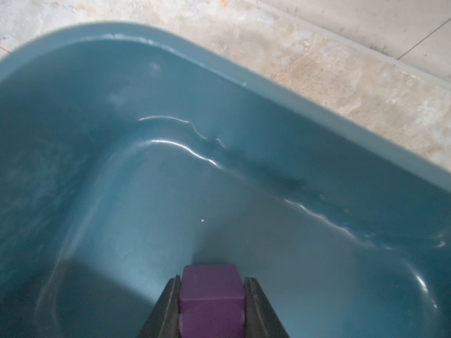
Question: In 3D, how far are the fingertips from the purple brick seen at (212,293)? Measure in mm.
Answer: My estimate: 21 mm.

